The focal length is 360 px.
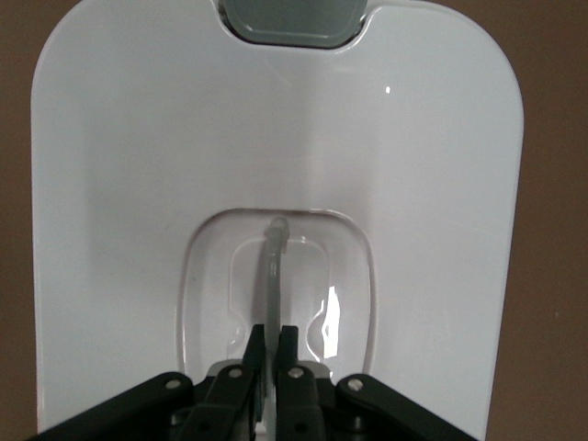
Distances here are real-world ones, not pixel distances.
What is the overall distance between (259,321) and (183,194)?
0.231 ft

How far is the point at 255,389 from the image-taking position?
0.121m

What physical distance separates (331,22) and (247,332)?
0.493 feet

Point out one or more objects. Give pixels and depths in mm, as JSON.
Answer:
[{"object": "thin grey bar", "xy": [273, 276], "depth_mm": 157}]

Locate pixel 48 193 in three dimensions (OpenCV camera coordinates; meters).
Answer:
(-0.120, -0.015, 0.170)

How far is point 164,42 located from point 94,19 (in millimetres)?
32

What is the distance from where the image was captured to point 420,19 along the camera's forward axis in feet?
0.535

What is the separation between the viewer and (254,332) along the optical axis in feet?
0.507

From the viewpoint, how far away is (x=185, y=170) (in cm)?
16.2

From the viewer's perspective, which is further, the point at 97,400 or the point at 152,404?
the point at 97,400

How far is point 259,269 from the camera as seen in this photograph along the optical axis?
0.169 metres

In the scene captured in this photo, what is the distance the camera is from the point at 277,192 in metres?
0.165

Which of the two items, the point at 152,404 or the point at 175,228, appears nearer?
the point at 152,404

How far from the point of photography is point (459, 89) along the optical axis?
0.169 metres

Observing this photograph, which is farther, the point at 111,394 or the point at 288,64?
the point at 111,394

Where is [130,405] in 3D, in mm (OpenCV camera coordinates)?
(-47, 51, 100)

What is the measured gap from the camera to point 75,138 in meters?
0.168

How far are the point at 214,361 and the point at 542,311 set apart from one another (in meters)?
0.323
